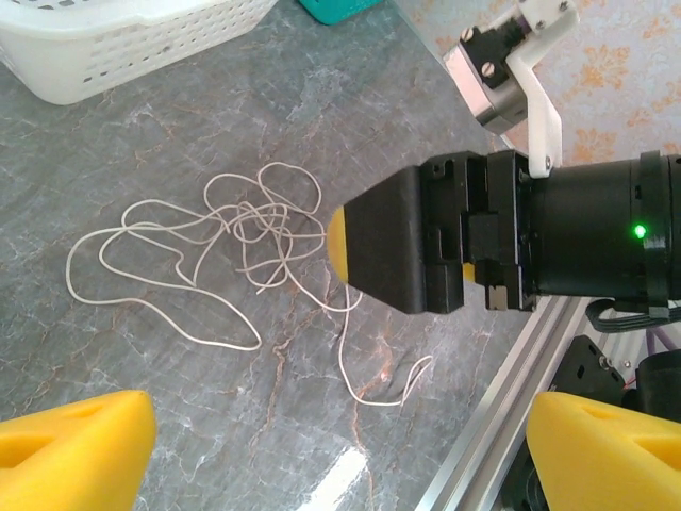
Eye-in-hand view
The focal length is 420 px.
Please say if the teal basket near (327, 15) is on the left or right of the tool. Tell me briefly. Hmm, left.
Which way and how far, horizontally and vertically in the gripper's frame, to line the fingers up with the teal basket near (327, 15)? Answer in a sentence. The in-plane displacement from the gripper axis to the teal basket near (327, 15) amounts to 1.5 centimetres left and 10.7 centimetres up.
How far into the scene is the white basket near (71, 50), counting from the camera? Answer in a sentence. It's 20.8 centimetres away.
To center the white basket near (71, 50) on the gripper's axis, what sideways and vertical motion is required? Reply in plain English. Needs 13.6 centimetres left and 7.4 centimetres up to point at the white basket near (71, 50).
